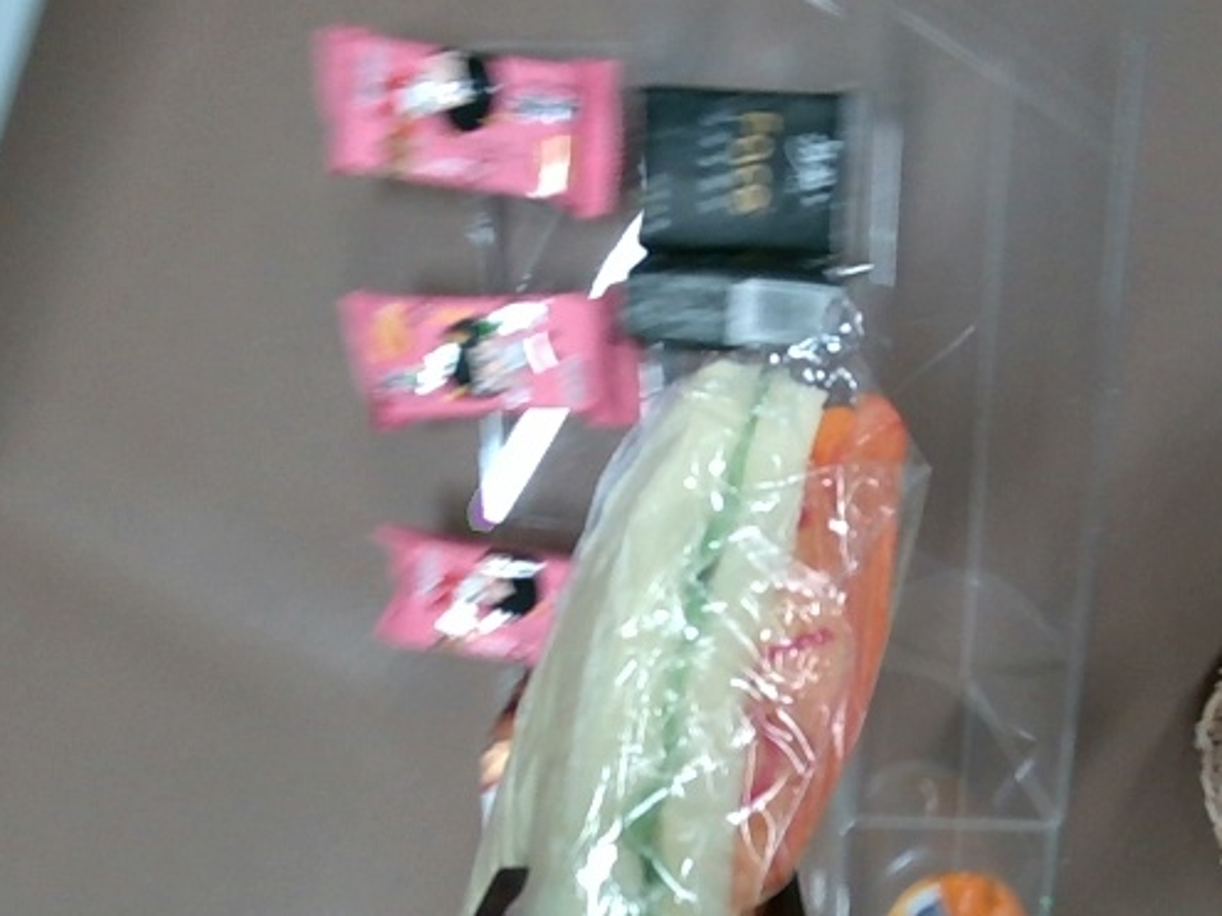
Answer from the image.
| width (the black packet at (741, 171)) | 7 centimeters |
